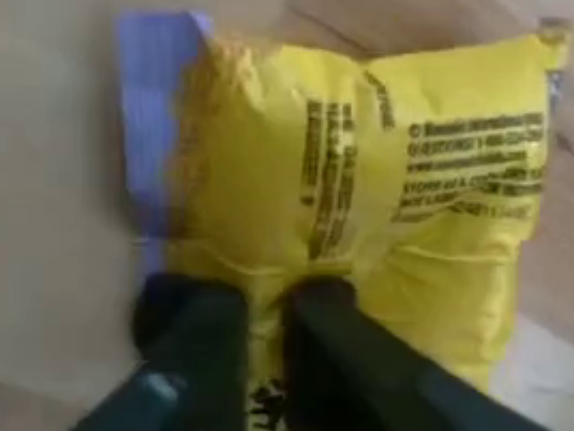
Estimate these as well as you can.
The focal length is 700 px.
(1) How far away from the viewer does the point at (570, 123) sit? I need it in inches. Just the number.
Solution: 5.5
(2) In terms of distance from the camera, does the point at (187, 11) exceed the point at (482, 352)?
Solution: No.
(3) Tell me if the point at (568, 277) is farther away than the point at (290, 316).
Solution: Yes.
